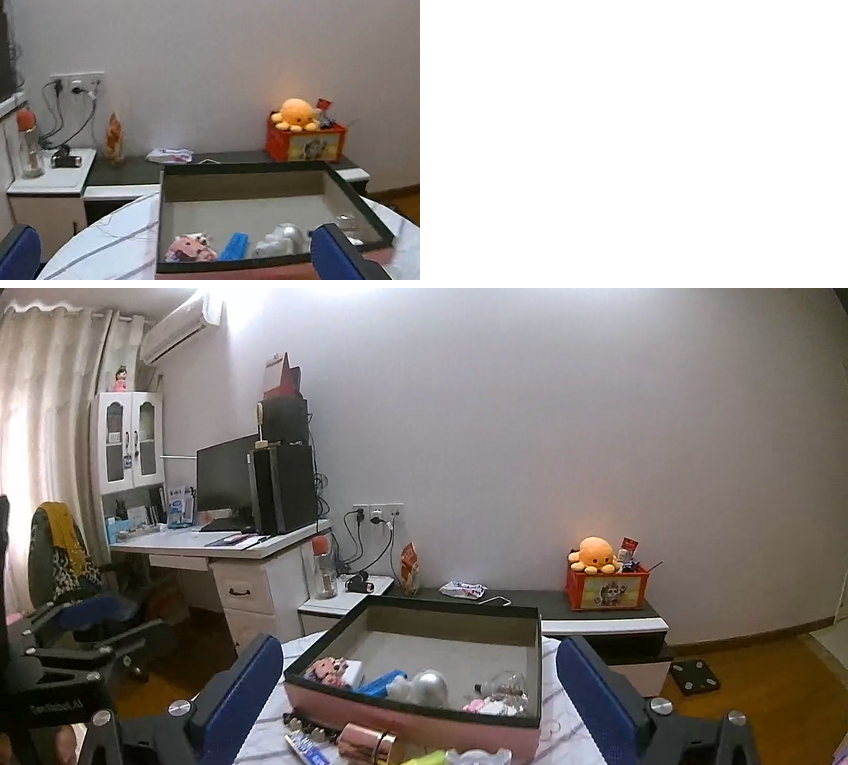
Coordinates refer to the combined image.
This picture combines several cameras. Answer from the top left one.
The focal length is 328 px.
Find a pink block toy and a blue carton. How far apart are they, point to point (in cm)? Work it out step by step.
Pink block toy: at (189, 247), depth ~ 33.9 cm
Blue carton: at (234, 246), depth ~ 38.8 cm
Offset across the image ~ 6.2 cm
Depth offset = 38.8 - 33.9 = 4.9 cm
Distance = sqrt(offset across the image**2 + depth offset**2) = sqrt(6.2**2 + 4.9**2) = 7.9 cm
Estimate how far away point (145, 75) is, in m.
1.404
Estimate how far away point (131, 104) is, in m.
1.439
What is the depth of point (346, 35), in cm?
140.0
